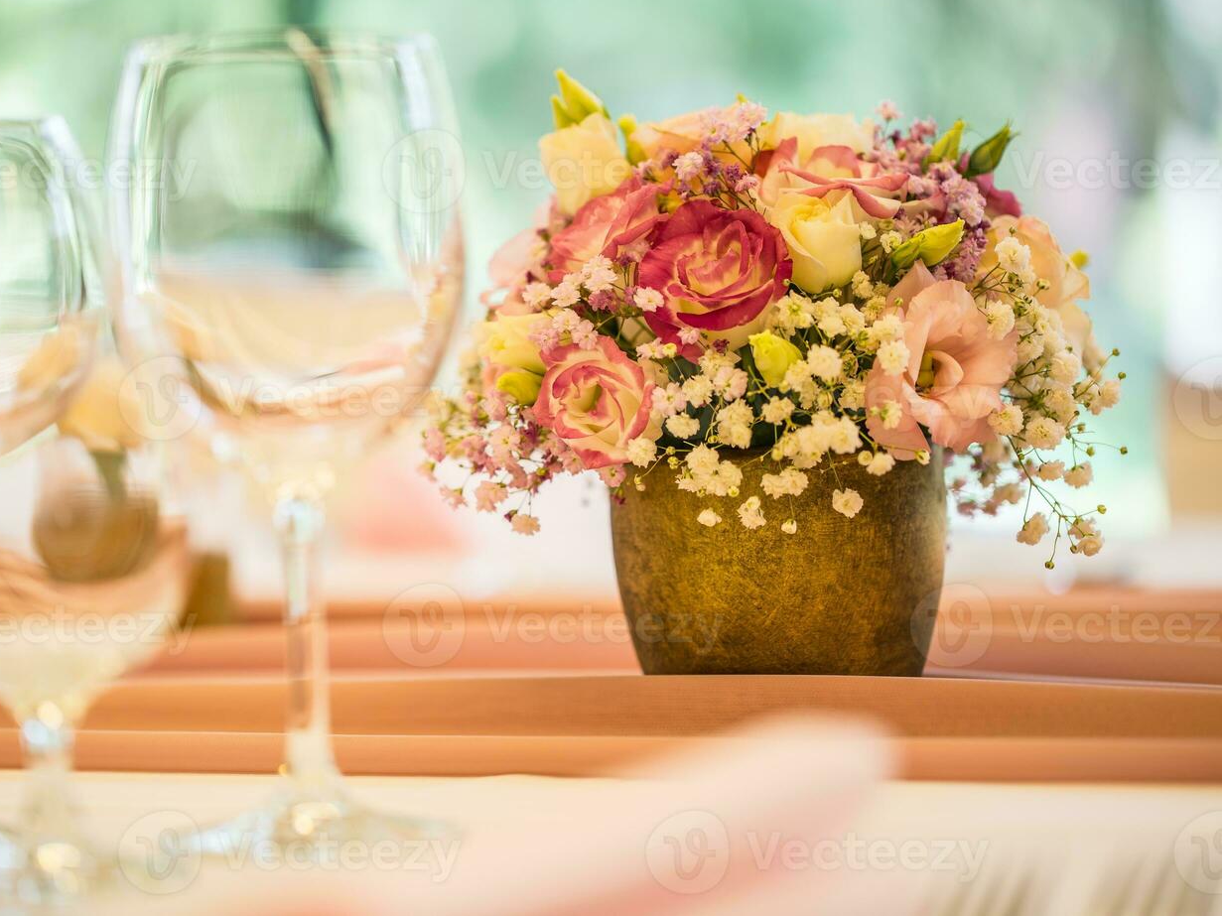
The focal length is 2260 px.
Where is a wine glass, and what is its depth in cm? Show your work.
Pixel: (291, 303)
Edge pixels: (280, 34), (309, 839)
Size in the image = √((309 - 280)² + (839 - 34)²) = 806 px
True size ≈ 22.2 cm
Distance from the camera = focal length × true size / size in the image = 2260 × 22.2 / 806 = 62.2 cm
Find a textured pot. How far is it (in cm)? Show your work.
Pixel: (784, 575)
Edge pixels: (621, 584), (942, 567)
Size in the image = √((942 - 621)² + (584 - 567)²) = 321 px
True size ≈ 10.9 cm
Distance from the camera = focal length × true size / size in the image = 2260 × 10.9 / 321 = 76.7 cm
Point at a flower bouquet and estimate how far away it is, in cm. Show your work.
Pixel: (780, 375)
Edge pixels: (476, 340), (1107, 405)
Size in the image = √((1107 - 476)² + (405 - 340)²) = 634 px
True size ≈ 21.3 cm
Distance from the camera = focal length × true size / size in the image = 2260 × 21.3 / 634 = 75.9 cm
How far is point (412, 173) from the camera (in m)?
0.63
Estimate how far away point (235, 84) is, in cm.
61.8
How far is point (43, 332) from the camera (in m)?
0.60
